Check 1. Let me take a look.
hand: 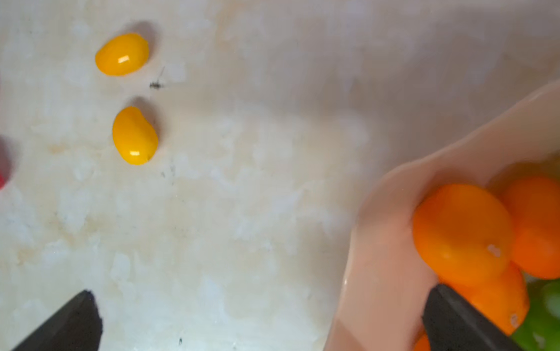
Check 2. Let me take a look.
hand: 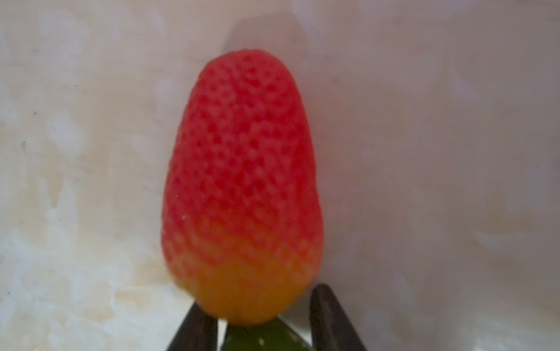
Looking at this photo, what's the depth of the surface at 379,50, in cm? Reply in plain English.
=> 8.6 centimeters.
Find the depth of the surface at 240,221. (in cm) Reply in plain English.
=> Somewhere near 7.4 centimeters.
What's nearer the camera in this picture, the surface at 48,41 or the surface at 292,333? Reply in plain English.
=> The surface at 292,333 sits closer.
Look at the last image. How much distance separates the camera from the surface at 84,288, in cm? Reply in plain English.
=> 13.0 centimeters from the camera.
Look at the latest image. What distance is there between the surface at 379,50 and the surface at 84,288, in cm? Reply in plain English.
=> 12.9 centimeters
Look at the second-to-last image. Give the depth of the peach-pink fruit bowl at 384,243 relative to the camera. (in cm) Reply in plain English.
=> Looks like 17.8 centimeters.
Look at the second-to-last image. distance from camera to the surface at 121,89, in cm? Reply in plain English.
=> Approximately 23.6 centimeters.
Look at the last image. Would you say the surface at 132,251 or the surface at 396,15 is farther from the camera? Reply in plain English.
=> The surface at 132,251 sits farther back.
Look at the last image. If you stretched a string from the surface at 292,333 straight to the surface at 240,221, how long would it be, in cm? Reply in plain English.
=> About 3.0 centimeters apart.
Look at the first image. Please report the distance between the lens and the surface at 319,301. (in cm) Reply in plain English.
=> 22.7 centimeters.
